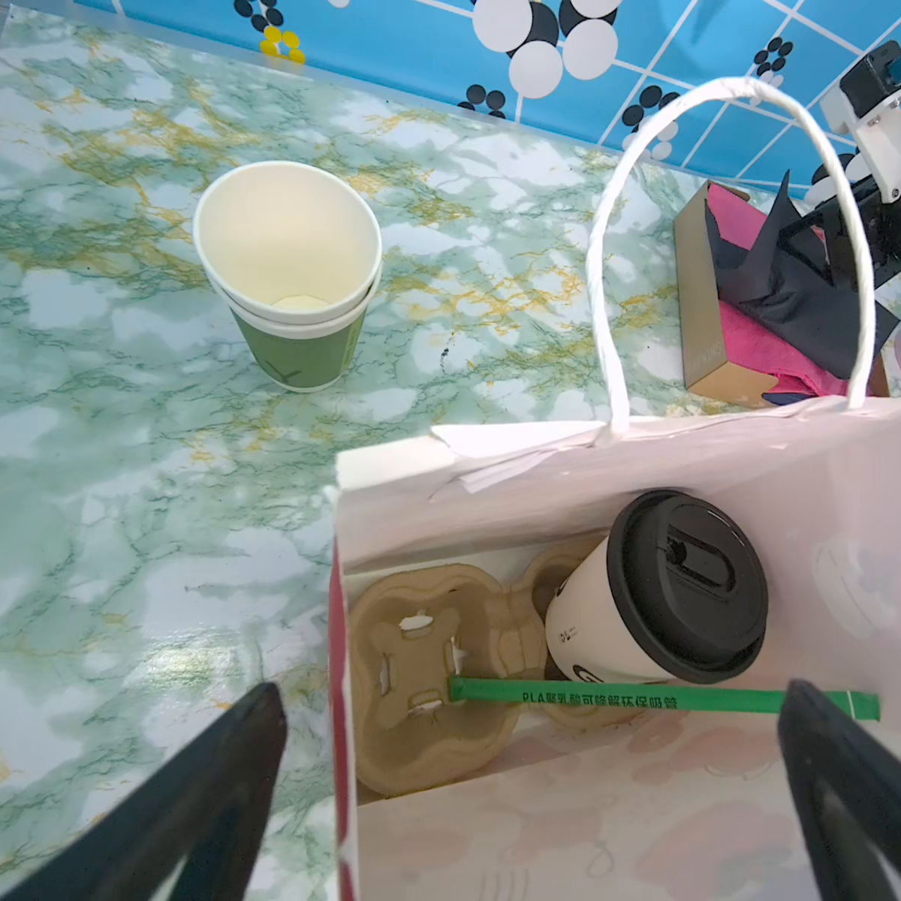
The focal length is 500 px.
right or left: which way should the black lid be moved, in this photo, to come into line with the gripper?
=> Left
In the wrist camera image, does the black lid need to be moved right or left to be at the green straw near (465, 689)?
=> Left
